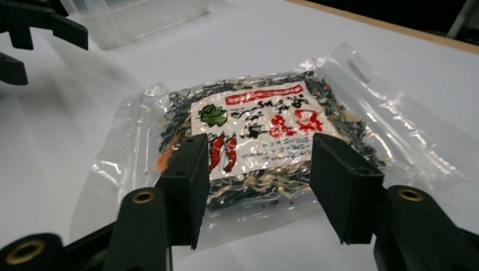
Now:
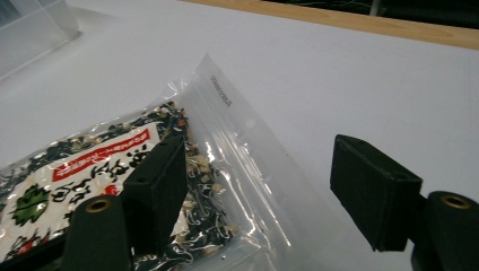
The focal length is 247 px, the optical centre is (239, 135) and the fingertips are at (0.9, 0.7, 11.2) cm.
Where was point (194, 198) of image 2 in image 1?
[351, 135]
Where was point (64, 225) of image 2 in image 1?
[246, 132]
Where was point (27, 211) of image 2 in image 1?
[211, 119]
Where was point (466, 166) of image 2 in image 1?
out of view
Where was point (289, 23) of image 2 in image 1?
[406, 37]
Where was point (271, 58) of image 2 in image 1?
[394, 59]
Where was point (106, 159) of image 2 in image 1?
[269, 98]
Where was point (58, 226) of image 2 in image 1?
[241, 132]
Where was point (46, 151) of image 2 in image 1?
[214, 85]
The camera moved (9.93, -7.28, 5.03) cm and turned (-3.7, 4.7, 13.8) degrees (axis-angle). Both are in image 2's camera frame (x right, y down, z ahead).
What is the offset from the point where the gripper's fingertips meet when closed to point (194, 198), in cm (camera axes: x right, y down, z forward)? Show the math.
Same point in image 1: (351, 135)
Lens distortion: small
With the camera's turn undone = (351, 135) rotated by (3.7, -4.7, -13.8) degrees = (323, 96)
Parallax in x = 323 - 194 = 129 px
Pixels from centre = 323 - 239 = 84 px
Depth = (focal length × move right - pixels from centre × move ahead) / parallax = (247 × 9.93 - 84 × 5.03) / 129 = (2452.71 - 422.52) / 129 = 2030.19 / 129 = 15.7 cm
Right of the camera = (x - centre x) × depth / focal length = (194 - 239) × 15.7 / 247 = -2.9 cm
Down from the camera = (y - centre y) × depth / focal length = (198 - 135) × 15.7 / 247 = 4.0 cm
From the fingertips = (right, down, depth) - fingertips = (-2.9, 4.0, 15.7) - (0.9, 0.7, 11.2) = (-3.8, 3.3, 4.5) cm
Is that point where the fingertips would close? no
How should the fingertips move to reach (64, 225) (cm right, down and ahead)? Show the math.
Same point in image 1: (246, 132)
Lens distortion: small
With the camera's turn undone = (246, 132) rotated by (3.7, -4.7, -13.8) degrees = (223, 117)
Parallax in x = 223 - 64 = 159 px
Pixels from centre = 223 - 239 = -16 px
Depth = (focal length × move right - pixels from centre × move ahead) / parallax = (247 × 9.93 - (-16) × 5.03) / 159 = (2452.71 - (-80.48)) / 159 = 2533.19 / 159 = 15.9 cm
Right of the camera ≈ -11.4 cm
Down from the camera ≈ 5.9 cm
From the fingertips = (right, down, depth) - fingertips = (-11.4, 5.9, 15.9) - (0.9, 0.7, 11.2) = (-12.3, 5.2, 4.7) cm
Is that point where the fingertips would close? no
